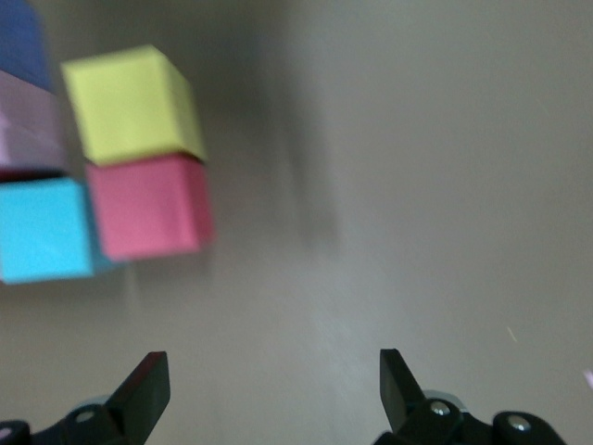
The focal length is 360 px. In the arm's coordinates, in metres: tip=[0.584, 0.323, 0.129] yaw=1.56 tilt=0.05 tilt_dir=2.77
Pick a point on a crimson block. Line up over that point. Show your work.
Crimson block: pixel (147, 206)
Spot straight below the gripper: (280, 286)
Error right in the image ≈ -0.087 m
Error up in the image ≈ 0.068 m
Image right, in the arm's axes = (cos(yaw), sin(yaw)) = (cos(1.56), sin(1.56)) = (0.011, 1.000)
Image up, in the arm's axes = (-sin(yaw), cos(yaw)) = (-1.000, 0.011)
Move = error right × image right + error up × image up = -0.087 × (0.011, 1.000) + 0.068 × (-1.000, 0.011) = (-0.069, -0.086) m
Target = tip + move = (0.584, 0.323) + (-0.069, -0.086) = (0.515, 0.237) m
Length of the move = √((-0.069)² + (-0.086)²) = 0.110 m
Lined up before moving (within 0.02 m)? 0.110 ≥ 0.02, so no
